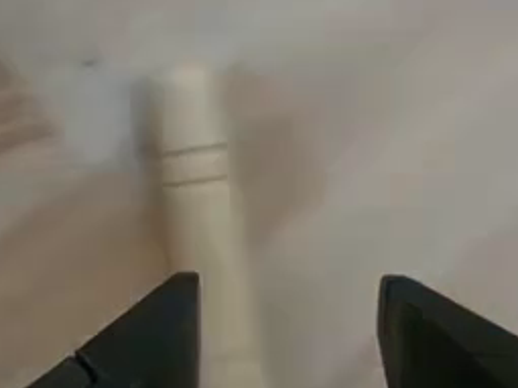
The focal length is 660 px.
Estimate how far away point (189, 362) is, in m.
0.091
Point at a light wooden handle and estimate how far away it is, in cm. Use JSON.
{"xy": [202, 200], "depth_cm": 19.2}
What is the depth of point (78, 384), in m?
0.068
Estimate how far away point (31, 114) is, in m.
0.171
